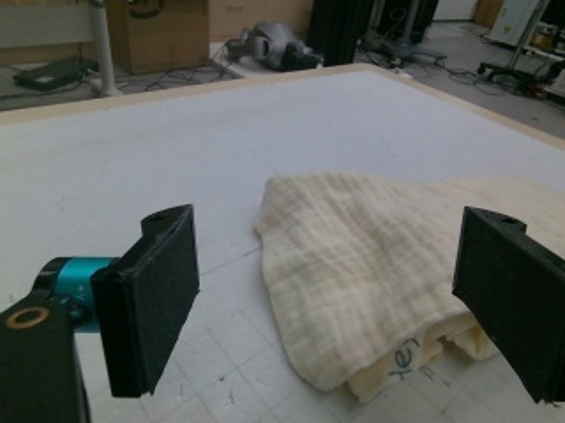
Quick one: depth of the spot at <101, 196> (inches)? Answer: 10.1 in
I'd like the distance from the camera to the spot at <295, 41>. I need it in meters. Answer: 2.514 m
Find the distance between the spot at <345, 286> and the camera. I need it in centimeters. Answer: 18.0 cm
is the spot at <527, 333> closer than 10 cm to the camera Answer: Yep
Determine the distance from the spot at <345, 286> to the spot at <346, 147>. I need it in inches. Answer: 8.3 in
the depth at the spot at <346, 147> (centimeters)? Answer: 36.4 cm
